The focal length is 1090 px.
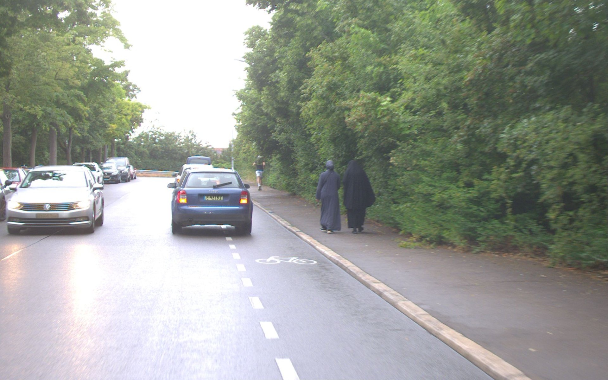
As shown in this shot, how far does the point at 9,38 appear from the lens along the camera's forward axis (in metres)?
31.3

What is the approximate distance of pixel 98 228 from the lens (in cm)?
2392

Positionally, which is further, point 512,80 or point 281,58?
point 281,58

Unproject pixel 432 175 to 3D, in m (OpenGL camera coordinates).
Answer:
(2.37, 0.19, -19.79)

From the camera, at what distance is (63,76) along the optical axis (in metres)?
49.6

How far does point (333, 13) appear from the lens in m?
30.6

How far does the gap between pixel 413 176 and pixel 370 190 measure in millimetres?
962

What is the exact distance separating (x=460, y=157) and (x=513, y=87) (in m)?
1.58

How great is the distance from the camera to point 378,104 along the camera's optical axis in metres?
21.2

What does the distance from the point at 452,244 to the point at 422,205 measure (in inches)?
60.8

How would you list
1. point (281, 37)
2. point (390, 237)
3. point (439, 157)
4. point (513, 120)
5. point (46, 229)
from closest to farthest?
1. point (513, 120)
2. point (439, 157)
3. point (390, 237)
4. point (46, 229)
5. point (281, 37)

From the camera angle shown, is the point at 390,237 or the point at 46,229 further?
the point at 46,229

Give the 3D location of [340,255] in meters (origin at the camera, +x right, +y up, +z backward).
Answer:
(0.63, -1.13, -17.75)

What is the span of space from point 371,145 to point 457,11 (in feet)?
15.7

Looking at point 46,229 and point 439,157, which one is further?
point 46,229

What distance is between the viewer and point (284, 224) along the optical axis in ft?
88.4

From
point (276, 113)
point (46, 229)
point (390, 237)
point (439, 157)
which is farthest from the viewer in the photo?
point (276, 113)

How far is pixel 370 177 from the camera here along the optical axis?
23117 mm

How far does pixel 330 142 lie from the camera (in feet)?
115

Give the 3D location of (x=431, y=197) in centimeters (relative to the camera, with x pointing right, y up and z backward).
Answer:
(245, -22, -2054)

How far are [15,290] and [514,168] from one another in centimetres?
891

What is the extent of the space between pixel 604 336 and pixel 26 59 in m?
31.3

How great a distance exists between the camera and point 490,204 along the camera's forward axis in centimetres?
1886
